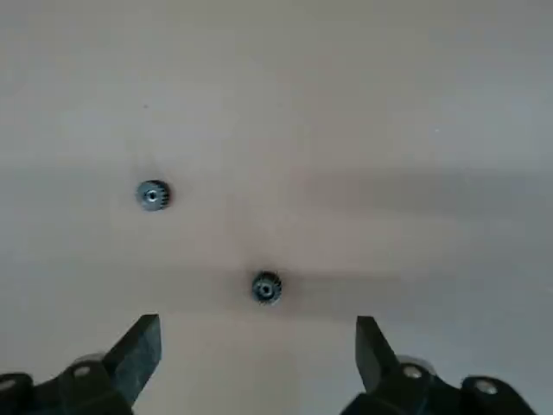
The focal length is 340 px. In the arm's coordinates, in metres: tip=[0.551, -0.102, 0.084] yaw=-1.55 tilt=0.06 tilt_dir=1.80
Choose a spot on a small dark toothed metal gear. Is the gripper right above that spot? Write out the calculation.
Small dark toothed metal gear: at (265, 284)
Where the gripper would land: (276, 265)
Gap right in the image ≈ -0.007 m
Gap up in the image ≈ -0.013 m
Image right, in the arm's axes = (cos(yaw), sin(yaw)) = (cos(-1.55), sin(-1.55)) = (0.021, -1.000)
Image up, in the arm's axes = (-sin(yaw), cos(yaw)) = (1.000, 0.021)
Move = gap right × image right + gap up × image up = -0.007 × (0.021, -1.000) + (-0.013) × (1.000, 0.021) = (-0.013, 0.007) m
Goal = tip + move = (0.551, -0.102) + (-0.013, 0.007) = (0.538, -0.095) m
Distance to move = √((-0.013)² + 0.007²) = 0.015 m
Lined up (within 0.02 m)? 0.015 < 0.02, so yes
